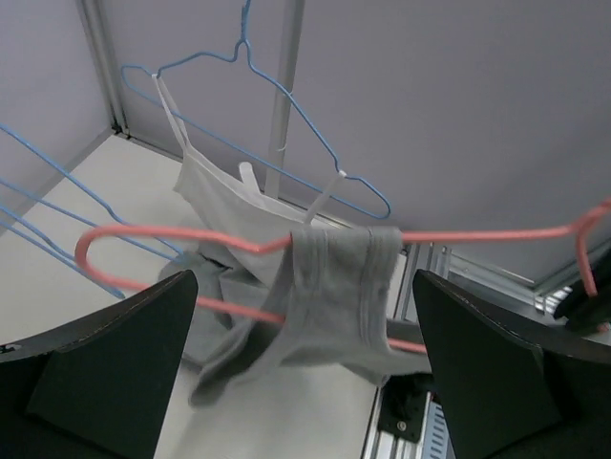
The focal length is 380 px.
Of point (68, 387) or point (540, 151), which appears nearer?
point (68, 387)

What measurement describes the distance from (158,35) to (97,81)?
198 mm

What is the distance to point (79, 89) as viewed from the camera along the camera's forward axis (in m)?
0.736

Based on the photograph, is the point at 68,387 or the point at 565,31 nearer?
the point at 68,387

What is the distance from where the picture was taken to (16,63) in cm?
59.7

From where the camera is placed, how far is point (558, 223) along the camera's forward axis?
684 millimetres

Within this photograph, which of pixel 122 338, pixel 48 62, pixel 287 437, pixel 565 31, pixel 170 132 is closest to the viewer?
pixel 122 338

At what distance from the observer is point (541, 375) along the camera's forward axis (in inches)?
2.75

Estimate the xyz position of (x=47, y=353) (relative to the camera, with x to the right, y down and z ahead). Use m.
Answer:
(-0.049, 0.022, 0.070)

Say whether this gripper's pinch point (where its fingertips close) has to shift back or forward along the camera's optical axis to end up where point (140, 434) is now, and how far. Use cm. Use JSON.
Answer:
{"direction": "back", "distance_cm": 4.5}

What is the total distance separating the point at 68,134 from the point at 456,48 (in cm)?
73.6

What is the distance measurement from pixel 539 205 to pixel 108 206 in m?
0.807

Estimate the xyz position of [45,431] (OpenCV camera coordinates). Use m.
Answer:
(-0.048, 0.036, 0.068)

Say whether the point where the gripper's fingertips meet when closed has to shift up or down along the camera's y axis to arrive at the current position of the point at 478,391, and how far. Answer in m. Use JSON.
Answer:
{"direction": "down", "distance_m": 0.023}

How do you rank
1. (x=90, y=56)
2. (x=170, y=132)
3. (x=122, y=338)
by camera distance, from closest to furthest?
1. (x=122, y=338)
2. (x=90, y=56)
3. (x=170, y=132)

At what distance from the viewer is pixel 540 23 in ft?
1.534

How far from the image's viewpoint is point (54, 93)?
68.3 cm

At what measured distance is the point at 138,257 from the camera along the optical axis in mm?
680

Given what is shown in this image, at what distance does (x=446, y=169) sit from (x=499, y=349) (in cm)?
64.7

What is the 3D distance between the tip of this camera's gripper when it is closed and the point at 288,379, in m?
0.513

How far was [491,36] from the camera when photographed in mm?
497

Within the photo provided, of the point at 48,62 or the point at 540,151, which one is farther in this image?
the point at 48,62

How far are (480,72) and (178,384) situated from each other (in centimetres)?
64.9

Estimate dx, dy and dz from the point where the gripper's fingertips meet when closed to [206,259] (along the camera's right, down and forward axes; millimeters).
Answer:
(-173, 25, 500)

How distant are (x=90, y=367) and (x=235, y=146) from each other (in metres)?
0.764

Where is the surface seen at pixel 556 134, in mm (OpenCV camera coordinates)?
(379, -154, 565)

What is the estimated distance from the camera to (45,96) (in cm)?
66.8
